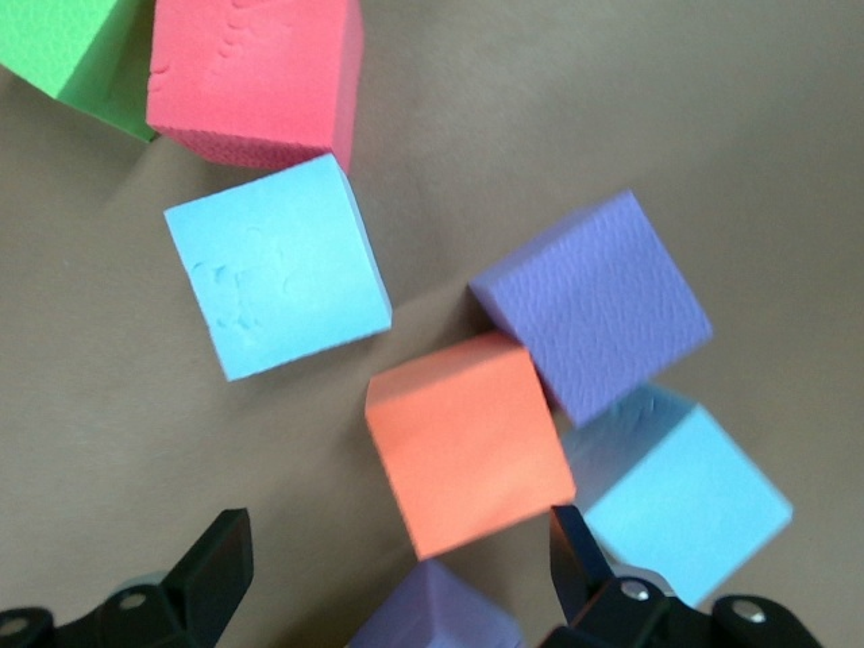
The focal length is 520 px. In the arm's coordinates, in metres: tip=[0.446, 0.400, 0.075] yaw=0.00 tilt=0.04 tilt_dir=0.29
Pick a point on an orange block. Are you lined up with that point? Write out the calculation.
Orange block: at (466, 443)
Going straight down, the gripper lands at: (401, 486)
Gap right in the picture ≈ 0.023 m
Gap up in the picture ≈ 0.015 m
Picture right, in the arm's axes = (cos(yaw), sin(yaw)) = (cos(0.00), sin(0.00)) = (1.000, 0.000)
Picture up, in the arm's axes = (-sin(yaw), cos(yaw)) = (0.000, 1.000)
Move = gap right * picture right + gap up * picture up = 0.023 * (1.000, 0.000) + 0.015 * (0.000, 1.000) = (0.023, 0.015) m
Target = tip + move = (0.446, 0.400) + (0.023, 0.015) = (0.469, 0.415) m
Distance to move = sqrt(0.023^2 + 0.015^2) = 0.027 m
Lined up (within 0.02 m)? 0.027 >= 0.02, so no
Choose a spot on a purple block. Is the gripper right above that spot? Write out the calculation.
Purple block: at (591, 304)
Going straight down, the gripper lands at: (401, 486)
Gap right in the picture ≈ 0.068 m
Gap up in the picture ≈ 0.064 m
Picture right, in the arm's axes = (cos(yaw), sin(yaw)) = (cos(0.00), sin(0.00)) = (1.000, 0.000)
Picture up, in the arm's axes = (-sin(yaw), cos(yaw)) = (0.000, 1.000)
Move = gap right * picture right + gap up * picture up = 0.068 * (1.000, 0.000) + 0.064 * (0.000, 1.000) = (0.068, 0.064) m
Target = tip + move = (0.446, 0.400) + (0.068, 0.064) = (0.514, 0.464) m
Distance to move = sqrt(0.068^2 + 0.064^2) = 0.093 m
Lined up (within 0.02 m)? 0.093 >= 0.02, so no
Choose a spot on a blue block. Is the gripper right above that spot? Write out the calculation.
Blue block: at (682, 493)
Going straight down, the gripper lands at: (401, 486)
Gap right in the picture ≈ 0.104 m
Gap up in the picture ≈ -0.008 m
Picture right, in the arm's axes = (cos(yaw), sin(yaw)) = (cos(0.00), sin(0.00)) = (1.000, 0.000)
Picture up, in the arm's axes = (-sin(yaw), cos(yaw)) = (0.000, 1.000)
Move = gap right * picture right + gap up * picture up = 0.104 * (1.000, 0.000) + (-0.008) * (0.000, 1.000) = (0.104, -0.008) m
Target = tip + move = (0.446, 0.400) + (0.104, -0.008) = (0.550, 0.392) m
Distance to move = sqrt(0.104^2 + (-0.008)^2) = 0.104 m
Lined up (within 0.02 m)? 0.104 >= 0.02, so no
